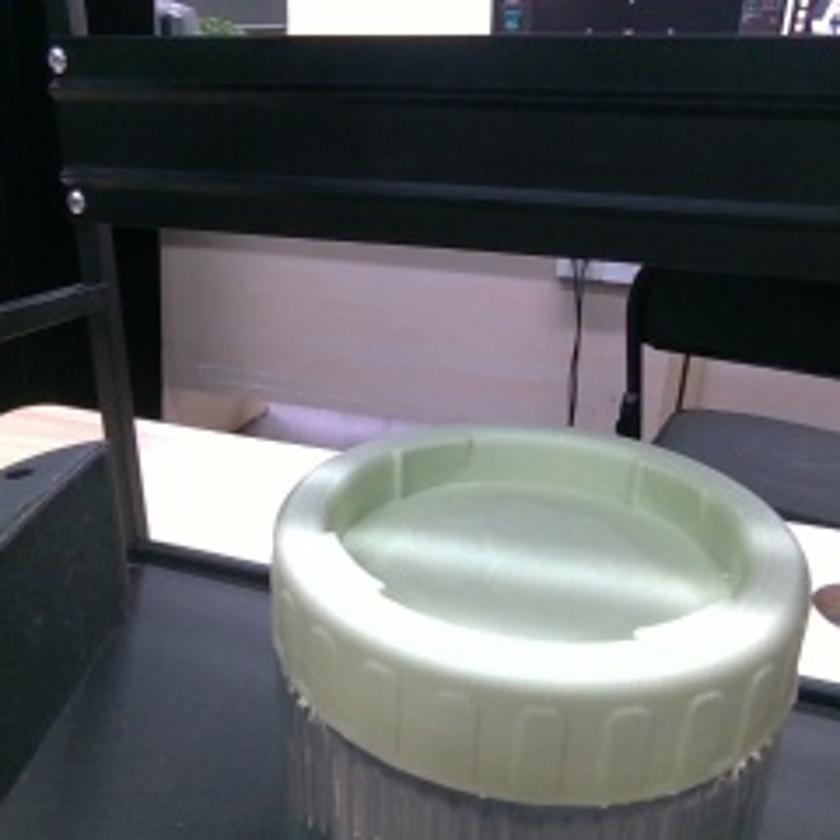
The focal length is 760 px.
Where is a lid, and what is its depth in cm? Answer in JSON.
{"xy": [537, 593], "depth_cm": 11.0}
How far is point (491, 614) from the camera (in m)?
0.104
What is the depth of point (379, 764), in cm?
9.3
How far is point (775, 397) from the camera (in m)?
1.371
